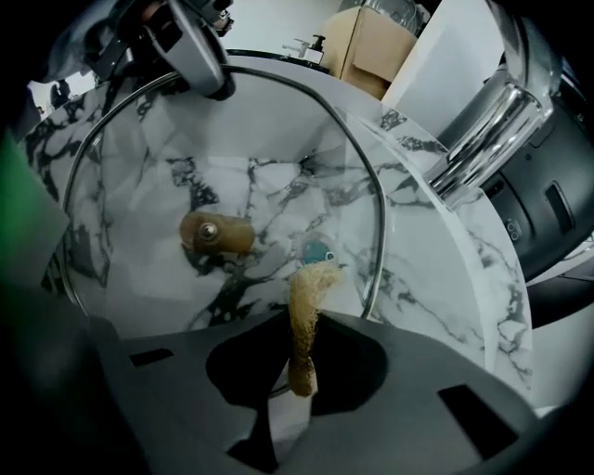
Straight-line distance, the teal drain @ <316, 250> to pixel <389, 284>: 0.098 m.
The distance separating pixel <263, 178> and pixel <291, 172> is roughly 0.063 m.
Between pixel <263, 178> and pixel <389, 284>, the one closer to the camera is pixel <389, 284>.
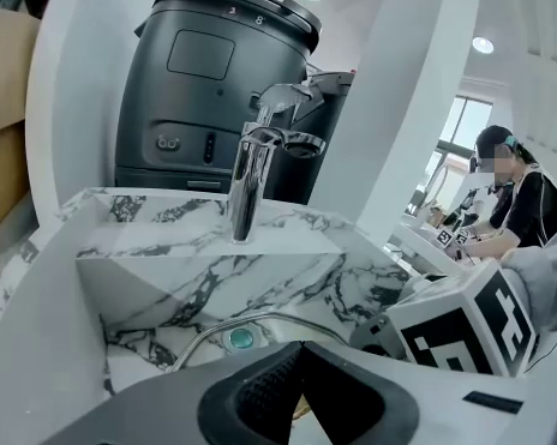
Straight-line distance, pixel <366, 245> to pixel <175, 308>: 0.315 m.
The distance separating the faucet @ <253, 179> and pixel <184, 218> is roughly 0.121 m.
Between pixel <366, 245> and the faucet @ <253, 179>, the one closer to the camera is the faucet @ <253, 179>.
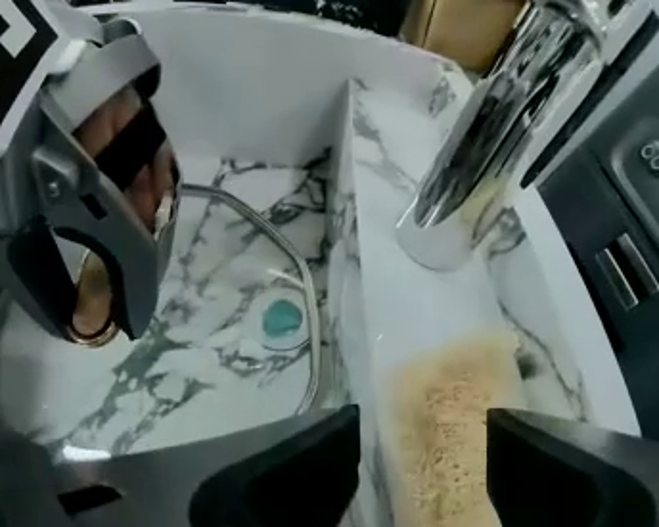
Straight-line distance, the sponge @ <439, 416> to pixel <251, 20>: 0.326 m.
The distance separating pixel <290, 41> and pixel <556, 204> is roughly 0.486 m.
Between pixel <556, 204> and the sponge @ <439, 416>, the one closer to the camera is the sponge @ <439, 416>.
